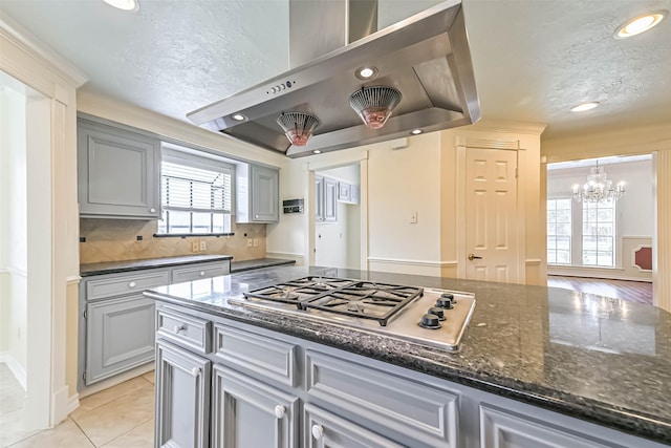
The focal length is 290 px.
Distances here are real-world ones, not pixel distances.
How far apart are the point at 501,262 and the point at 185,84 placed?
11.2 feet

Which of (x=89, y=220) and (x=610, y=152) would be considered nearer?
(x=89, y=220)

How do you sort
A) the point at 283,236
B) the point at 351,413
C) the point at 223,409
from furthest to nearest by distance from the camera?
the point at 283,236 > the point at 223,409 > the point at 351,413

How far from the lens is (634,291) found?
5531 millimetres

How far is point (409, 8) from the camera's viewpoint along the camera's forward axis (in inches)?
55.6

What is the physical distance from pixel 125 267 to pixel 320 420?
2203 mm

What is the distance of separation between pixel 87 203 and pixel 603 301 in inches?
129

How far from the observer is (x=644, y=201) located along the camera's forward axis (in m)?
6.48

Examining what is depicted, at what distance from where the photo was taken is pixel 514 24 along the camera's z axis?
60.7 inches

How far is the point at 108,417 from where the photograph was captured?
1939 millimetres

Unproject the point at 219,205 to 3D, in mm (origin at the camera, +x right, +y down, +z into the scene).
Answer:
(-1475, -240, 3645)

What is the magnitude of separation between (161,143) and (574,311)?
3.39 metres

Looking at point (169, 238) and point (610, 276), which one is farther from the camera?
point (610, 276)

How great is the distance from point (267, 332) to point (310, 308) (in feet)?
0.57

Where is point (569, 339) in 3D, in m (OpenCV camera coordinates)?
(0.66, 0.32, 0.80)

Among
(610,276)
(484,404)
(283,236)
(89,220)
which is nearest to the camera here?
(484,404)

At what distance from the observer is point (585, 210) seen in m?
7.10

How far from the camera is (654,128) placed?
3057 mm

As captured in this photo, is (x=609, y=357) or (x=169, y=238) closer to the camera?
(x=609, y=357)

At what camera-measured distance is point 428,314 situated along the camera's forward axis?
3.04 feet

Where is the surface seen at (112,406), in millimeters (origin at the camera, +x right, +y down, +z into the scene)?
(-1598, 1308, 2053)

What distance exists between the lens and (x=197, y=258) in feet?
9.53

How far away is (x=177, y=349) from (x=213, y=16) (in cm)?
167
